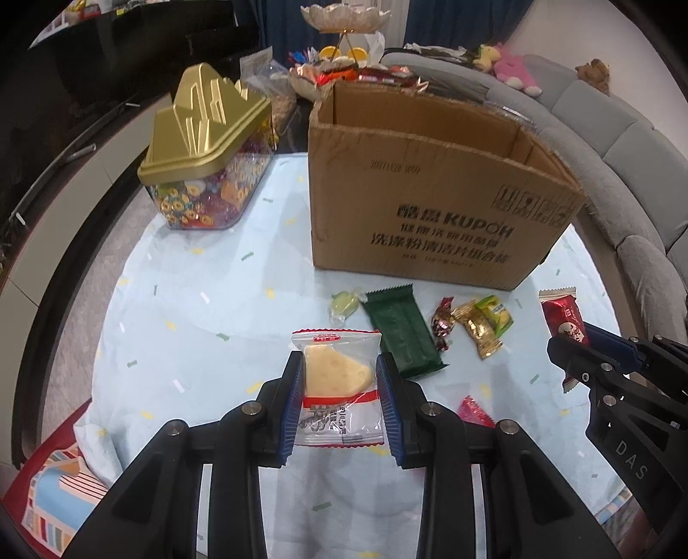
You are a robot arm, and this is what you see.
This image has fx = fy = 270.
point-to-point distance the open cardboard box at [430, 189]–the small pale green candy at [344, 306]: 12.3 cm
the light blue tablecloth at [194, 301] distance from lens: 24.1 cm
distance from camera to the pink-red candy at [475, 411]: 18.1 cm
